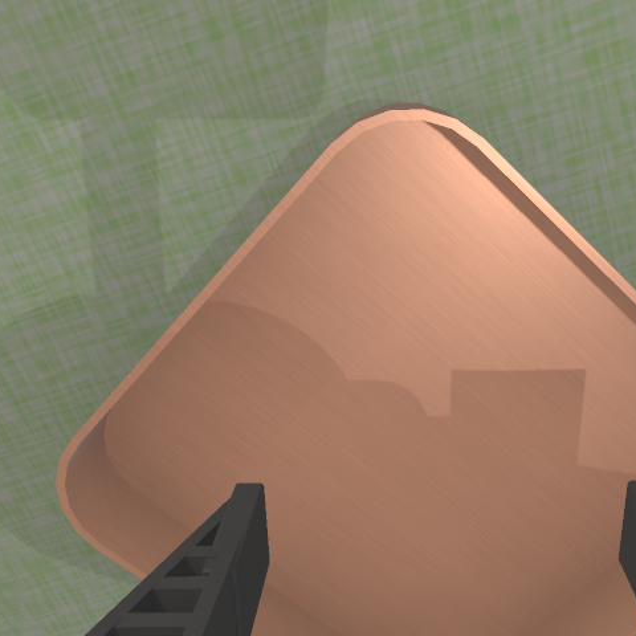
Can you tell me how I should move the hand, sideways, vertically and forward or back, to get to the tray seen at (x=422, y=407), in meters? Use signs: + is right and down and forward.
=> [+0.00, -0.01, +0.04]
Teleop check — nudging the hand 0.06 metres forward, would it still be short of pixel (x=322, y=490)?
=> no
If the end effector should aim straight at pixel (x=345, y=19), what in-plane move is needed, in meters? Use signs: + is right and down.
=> [-0.02, -0.10]
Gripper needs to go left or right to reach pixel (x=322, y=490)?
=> left
